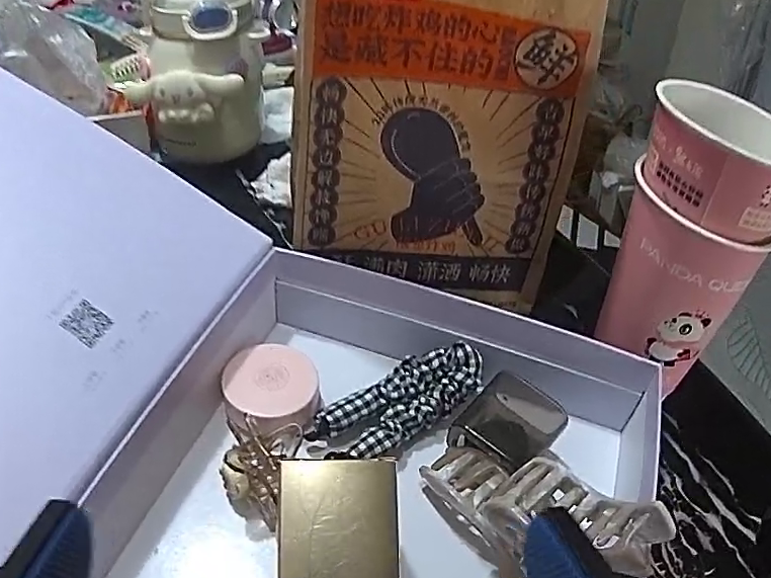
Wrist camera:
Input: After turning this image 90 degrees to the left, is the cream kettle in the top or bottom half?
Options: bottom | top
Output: bottom
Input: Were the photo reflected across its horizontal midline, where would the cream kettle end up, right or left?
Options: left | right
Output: left
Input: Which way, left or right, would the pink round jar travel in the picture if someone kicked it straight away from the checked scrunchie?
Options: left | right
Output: left
